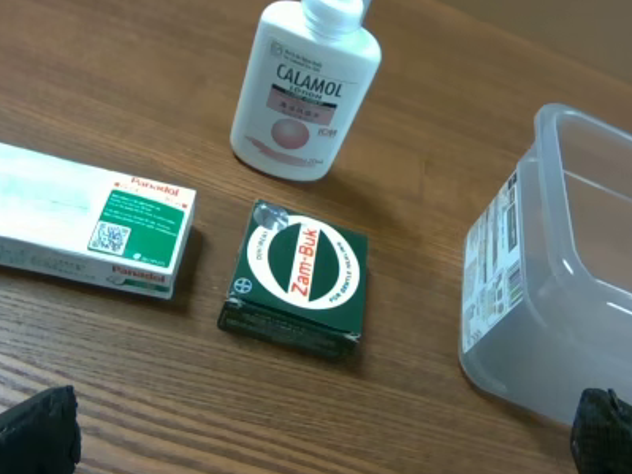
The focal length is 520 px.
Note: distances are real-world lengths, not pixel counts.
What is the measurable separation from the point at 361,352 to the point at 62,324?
13.5 cm

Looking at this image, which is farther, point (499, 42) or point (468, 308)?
point (499, 42)

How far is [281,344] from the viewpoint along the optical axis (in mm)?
242

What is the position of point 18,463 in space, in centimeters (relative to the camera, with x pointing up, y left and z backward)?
(-3.4, 4.5, -7.9)

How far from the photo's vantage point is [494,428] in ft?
0.82

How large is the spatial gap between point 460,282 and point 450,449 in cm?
10.0

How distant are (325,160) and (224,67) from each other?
0.394 feet

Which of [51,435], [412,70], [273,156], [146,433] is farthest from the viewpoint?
[412,70]

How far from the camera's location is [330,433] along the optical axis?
223 millimetres

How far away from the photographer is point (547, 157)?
0.734 feet

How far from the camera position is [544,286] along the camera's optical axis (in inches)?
7.45

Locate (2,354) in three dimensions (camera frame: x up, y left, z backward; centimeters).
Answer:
(-4.6, 12.3, -20.3)

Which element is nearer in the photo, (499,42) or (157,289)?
(157,289)

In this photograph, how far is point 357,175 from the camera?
13.19 inches

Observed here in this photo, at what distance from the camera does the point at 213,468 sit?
200 millimetres

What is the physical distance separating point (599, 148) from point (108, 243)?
24.6 centimetres

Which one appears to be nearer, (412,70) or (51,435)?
(51,435)

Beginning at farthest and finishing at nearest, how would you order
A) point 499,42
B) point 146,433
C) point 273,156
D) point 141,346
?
point 499,42, point 273,156, point 141,346, point 146,433

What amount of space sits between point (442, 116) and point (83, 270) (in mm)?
301

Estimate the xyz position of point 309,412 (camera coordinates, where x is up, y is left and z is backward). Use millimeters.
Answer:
(-77, 3, -226)

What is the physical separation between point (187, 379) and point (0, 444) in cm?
14.8

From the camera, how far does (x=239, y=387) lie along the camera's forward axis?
0.734 ft

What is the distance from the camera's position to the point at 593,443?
87 millimetres
